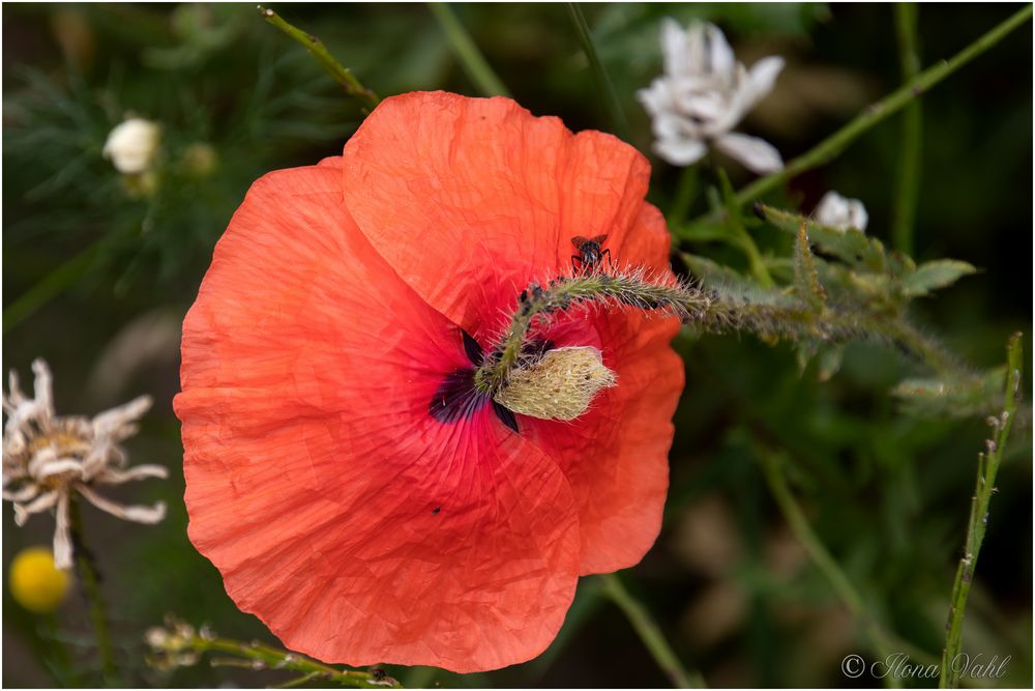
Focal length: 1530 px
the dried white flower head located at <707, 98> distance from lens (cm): 22.4
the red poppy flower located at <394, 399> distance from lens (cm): 17.7
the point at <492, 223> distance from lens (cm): 17.9
